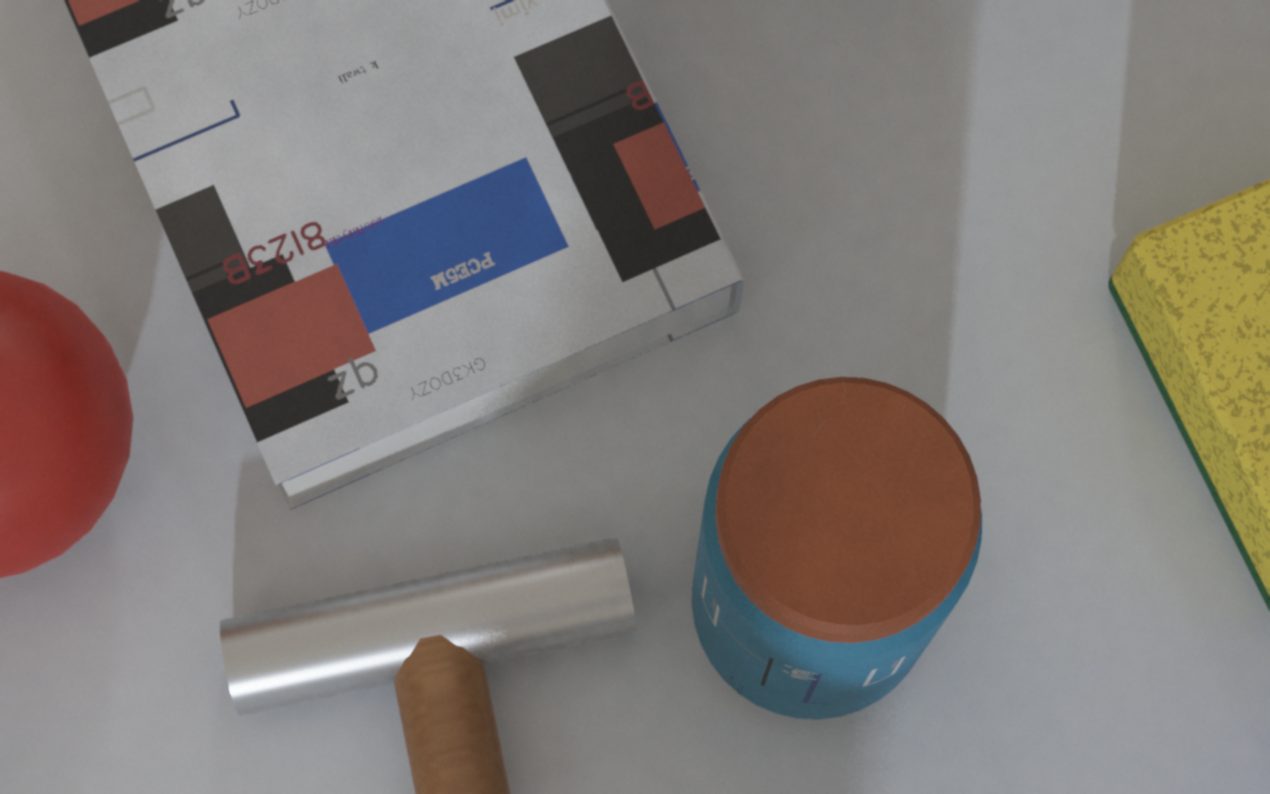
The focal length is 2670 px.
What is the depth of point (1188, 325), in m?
0.72
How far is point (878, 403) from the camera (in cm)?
62.2
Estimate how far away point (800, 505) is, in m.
0.62
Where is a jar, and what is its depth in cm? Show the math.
Pixel: (833, 546)
Edges: (713, 469), (943, 622)
Span in pixels = √((943 − 713)² + (622 − 469)²) = 276 px
True span ≈ 6.5 cm
Depth = focal length × true span ÷ span in pixels = 2670 × 6.5 ÷ 276 = 62.9 cm
